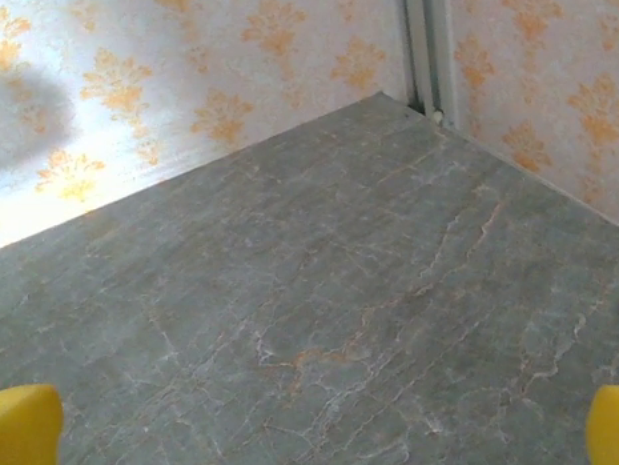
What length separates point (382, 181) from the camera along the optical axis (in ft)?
1.329

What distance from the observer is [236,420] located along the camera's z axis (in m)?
0.270

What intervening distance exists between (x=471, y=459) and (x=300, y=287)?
0.147 meters

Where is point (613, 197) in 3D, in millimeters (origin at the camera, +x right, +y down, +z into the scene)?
(224, -26, 374)

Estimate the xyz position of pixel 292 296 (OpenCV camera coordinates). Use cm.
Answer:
(-1.1, 4.0, 33.1)

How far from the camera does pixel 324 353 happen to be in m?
0.290

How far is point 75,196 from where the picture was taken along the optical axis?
46.4 centimetres

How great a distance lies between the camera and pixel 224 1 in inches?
16.90

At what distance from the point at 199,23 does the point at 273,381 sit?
0.303 m

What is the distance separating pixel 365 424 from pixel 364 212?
0.167m

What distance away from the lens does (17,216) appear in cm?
45.4

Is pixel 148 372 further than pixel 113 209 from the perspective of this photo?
No

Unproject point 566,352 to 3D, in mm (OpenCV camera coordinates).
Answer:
(128, 59, 255)

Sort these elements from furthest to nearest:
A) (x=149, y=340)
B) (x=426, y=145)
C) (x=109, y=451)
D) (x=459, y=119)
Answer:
(x=459, y=119) > (x=426, y=145) > (x=149, y=340) > (x=109, y=451)

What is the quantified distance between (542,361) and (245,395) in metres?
0.153

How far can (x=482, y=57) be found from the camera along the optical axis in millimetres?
449

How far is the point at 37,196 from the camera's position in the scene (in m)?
0.452

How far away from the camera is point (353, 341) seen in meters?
0.291

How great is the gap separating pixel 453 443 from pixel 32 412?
0.640 ft

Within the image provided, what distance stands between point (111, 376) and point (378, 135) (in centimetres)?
29.1

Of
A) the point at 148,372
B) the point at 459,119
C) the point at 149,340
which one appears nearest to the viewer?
the point at 148,372

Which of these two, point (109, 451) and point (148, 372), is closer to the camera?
point (109, 451)

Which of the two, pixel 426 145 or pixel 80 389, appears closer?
pixel 80 389
